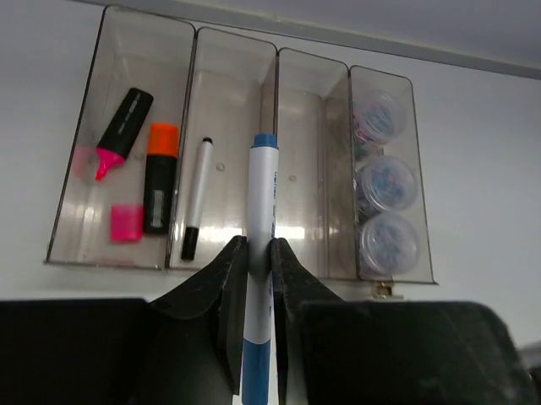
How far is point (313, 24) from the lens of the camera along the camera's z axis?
44.0 centimetres

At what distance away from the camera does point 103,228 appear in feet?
0.95

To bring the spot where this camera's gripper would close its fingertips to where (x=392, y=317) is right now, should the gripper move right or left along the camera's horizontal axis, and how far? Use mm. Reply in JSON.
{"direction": "right", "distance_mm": 18}

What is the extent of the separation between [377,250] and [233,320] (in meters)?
0.23

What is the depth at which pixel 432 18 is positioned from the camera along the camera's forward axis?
449 mm

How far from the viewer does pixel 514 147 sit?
47.3 centimetres

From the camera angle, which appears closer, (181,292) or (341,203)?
(181,292)

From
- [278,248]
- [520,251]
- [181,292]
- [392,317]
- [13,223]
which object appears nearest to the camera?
[392,317]

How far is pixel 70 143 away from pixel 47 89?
0.06m

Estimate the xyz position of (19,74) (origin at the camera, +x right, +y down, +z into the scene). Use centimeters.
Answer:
(-23.5, -12.3, 30.4)

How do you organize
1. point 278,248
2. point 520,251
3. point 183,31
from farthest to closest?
point 520,251 → point 183,31 → point 278,248

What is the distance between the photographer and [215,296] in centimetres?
8.1

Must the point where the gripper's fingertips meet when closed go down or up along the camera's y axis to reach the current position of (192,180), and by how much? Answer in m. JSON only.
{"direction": "up", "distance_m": 0.042}

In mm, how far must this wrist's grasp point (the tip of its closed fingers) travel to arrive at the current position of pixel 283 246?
25

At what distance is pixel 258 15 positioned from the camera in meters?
0.42

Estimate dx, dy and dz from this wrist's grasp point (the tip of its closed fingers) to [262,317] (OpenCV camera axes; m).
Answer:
(0.001, 0.033, -0.001)

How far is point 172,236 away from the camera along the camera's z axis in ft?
0.96

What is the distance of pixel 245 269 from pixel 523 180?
0.50 m

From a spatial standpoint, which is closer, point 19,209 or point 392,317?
point 392,317

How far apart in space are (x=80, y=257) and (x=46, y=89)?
0.16 meters

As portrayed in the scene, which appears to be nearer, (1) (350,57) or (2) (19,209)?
(2) (19,209)

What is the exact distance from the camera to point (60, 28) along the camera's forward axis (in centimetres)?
32.7

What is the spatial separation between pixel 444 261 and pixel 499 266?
3.32 inches

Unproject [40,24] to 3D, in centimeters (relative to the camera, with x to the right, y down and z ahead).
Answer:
(-22.8, -18.0, 32.2)

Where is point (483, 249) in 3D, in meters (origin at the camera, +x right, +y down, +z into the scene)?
(0.262, 0.052, 0.407)

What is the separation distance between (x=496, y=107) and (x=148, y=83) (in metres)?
0.48

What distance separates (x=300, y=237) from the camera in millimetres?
341
